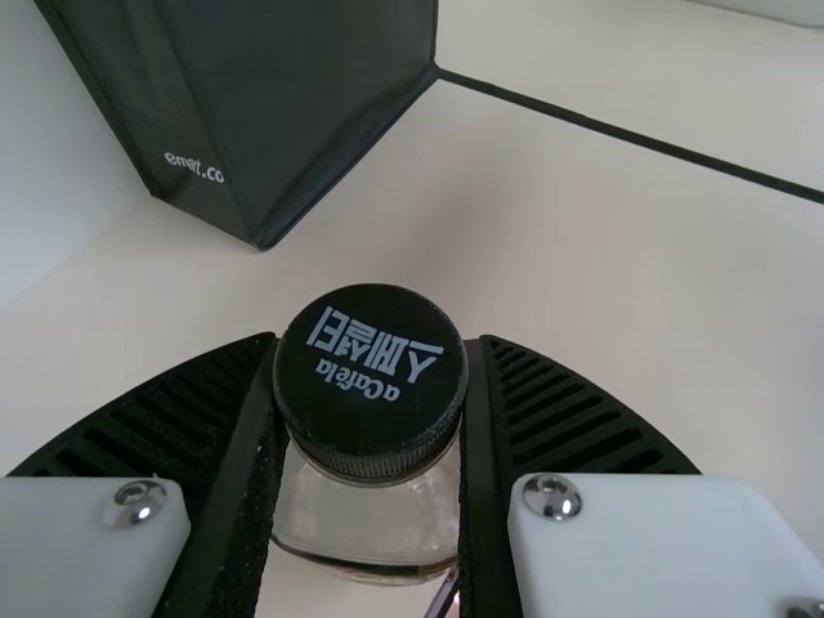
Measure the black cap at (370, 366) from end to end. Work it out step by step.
Real size ≈ 4.2 cm
Opposite edges: (370, 285), (370, 483)
Size in the image = 483 − 285 = 198 px
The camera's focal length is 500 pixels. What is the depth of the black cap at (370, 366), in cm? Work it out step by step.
Depth = focal length × real size ÷ size in the image = 500 × 4.2 ÷ 198 = 10.6 cm
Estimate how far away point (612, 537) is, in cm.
6.3
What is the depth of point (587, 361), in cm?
34.5
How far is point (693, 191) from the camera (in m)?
0.436
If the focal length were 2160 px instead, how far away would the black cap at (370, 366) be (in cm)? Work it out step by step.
Depth = focal length × real size ÷ size in the image = 2160 × 4.2 ÷ 198 = 45.8 cm
